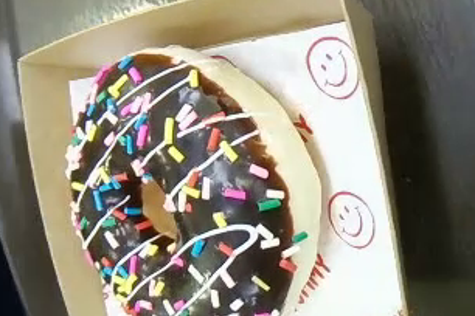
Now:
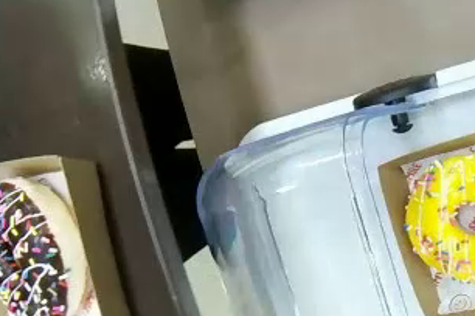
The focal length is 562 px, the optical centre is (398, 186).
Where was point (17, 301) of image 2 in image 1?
moved
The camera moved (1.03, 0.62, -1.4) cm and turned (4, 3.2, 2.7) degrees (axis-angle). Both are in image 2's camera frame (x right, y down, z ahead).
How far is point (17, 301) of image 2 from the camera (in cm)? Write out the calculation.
Same point in image 1: it moved, so can't triangulate
Estimated depth ≈ 29.7 cm
